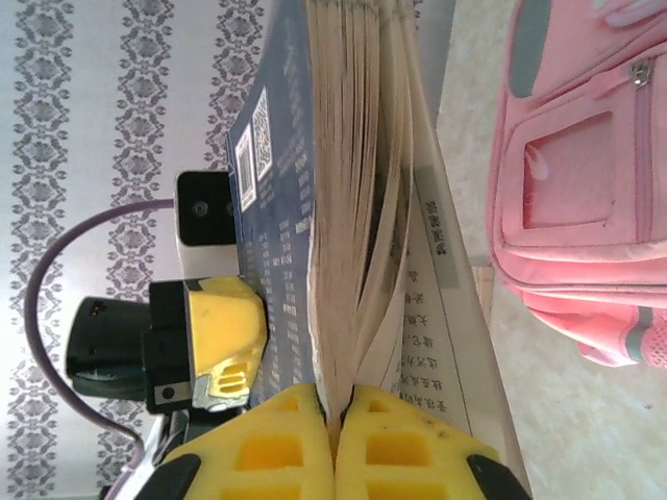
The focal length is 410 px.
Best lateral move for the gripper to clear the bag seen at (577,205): left.
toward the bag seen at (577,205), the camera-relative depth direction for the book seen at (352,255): farther
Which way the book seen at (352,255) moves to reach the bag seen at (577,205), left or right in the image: right.
